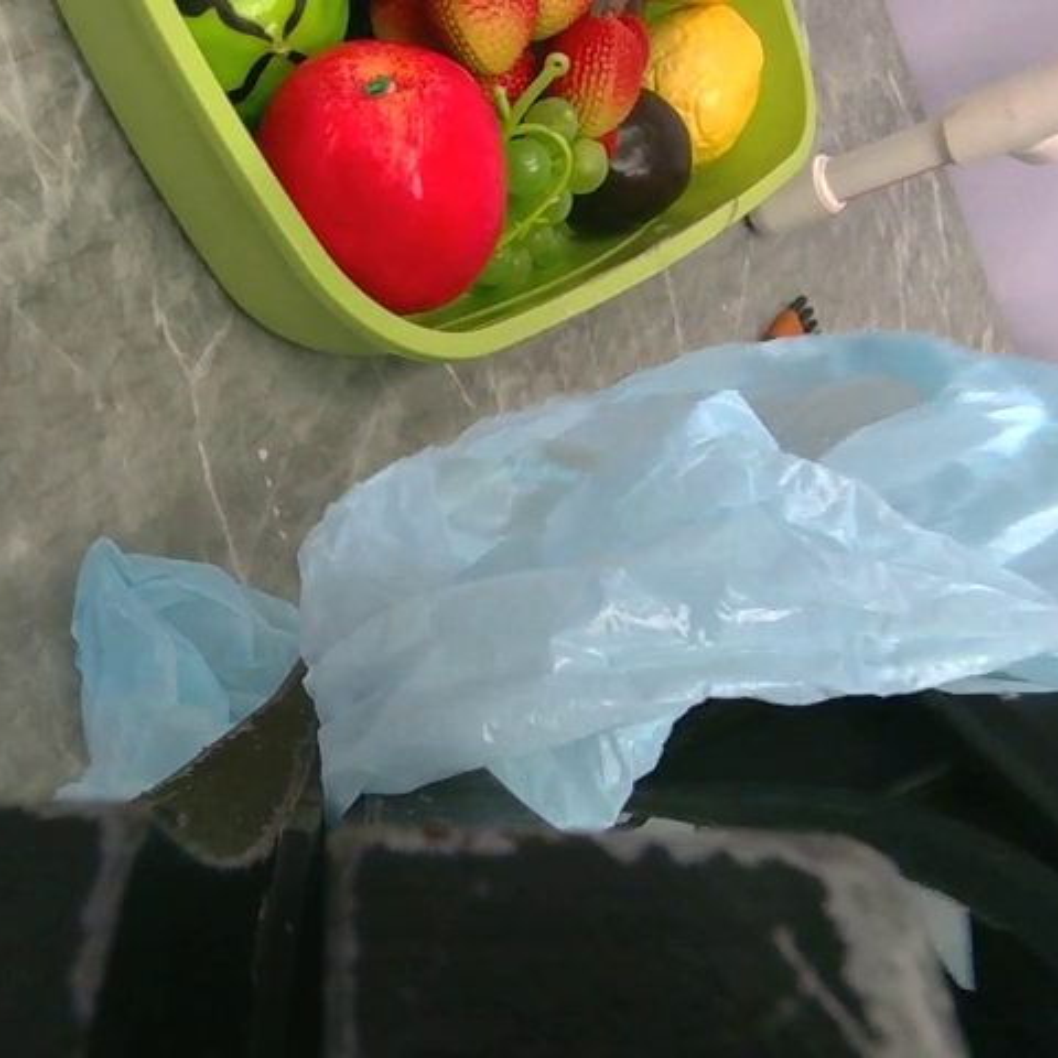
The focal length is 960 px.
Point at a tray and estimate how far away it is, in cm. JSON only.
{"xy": [188, 133], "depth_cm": 27.4}
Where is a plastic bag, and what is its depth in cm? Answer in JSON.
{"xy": [816, 519], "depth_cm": 10.3}
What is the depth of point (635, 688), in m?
0.096
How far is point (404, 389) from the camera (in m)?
0.385
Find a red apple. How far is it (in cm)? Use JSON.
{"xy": [375, 133], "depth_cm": 25.8}
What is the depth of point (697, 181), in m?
0.458
